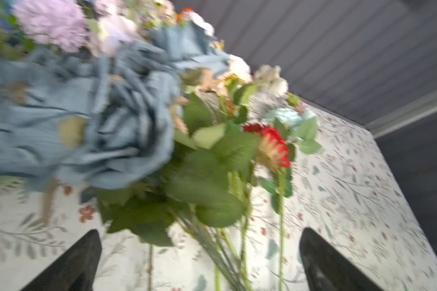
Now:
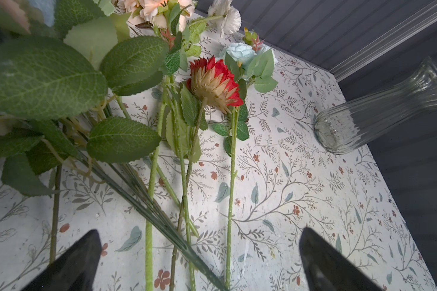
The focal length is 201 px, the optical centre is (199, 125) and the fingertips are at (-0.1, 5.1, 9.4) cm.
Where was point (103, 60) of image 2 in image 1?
[213, 147]
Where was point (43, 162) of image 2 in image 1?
[162, 220]
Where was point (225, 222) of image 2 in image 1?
[275, 281]
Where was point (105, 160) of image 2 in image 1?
[208, 224]
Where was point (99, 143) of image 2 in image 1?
[204, 210]
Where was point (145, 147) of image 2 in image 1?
[234, 214]
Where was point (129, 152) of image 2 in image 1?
[224, 218]
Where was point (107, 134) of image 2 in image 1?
[210, 203]
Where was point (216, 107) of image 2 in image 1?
[265, 165]
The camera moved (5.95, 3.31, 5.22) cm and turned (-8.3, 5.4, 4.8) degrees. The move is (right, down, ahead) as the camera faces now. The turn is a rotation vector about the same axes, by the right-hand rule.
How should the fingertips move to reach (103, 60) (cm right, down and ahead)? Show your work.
Same point in image 1: (213, 147)
Lens distortion: small
With the camera's turn undone = (213, 147) rotated by (8.3, -5.4, -4.8) degrees = (195, 117)
Shift in x = 195 - 103 = 92 px
Pixels from centre = 195 - 199 = -4 px
Depth = (focal length · move right - pixels from centre · move ahead) / shift = (201 · 5.95 - (-4) · 5.22) / 92 = (1195.95 - (-20.88)) / 92 = 1216.83 / 92 = 13.2 cm
Right of the camera ≈ -6.3 cm
Down from the camera ≈ -4.0 cm
From the fingertips = (right, down, depth) - fingertips = (-6.3, -4.0, 13.2) - (-0.1, 5.1, 9.4) = (-6.2, -9.1, 3.8) cm
Between the fingers? no
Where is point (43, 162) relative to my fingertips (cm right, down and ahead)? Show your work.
Same point in image 1: (162, 220)
Lens distortion: small
With the camera's turn undone = (162, 220) rotated by (8.3, -5.4, -4.8) degrees = (151, 191)
Shift in x = 151 - 43 = 108 px
Pixels from centre = 151 - 199 = -48 px
Depth = (focal length · move right - pixels from centre · move ahead) / shift = (201 · 5.95 - (-48) · 5.22) / 108 = (1195.95 - (-250.56)) / 108 = 1446.51 / 108 = 13.4 cm
Right of the camera ≈ -10.4 cm
Down from the camera ≈ 2.3 cm
From the fingertips = (right, down, depth) - fingertips = (-10.4, 2.3, 13.4) - (-0.1, 5.1, 9.4) = (-10.3, -2.8, 4.0) cm
Between the fingers? no
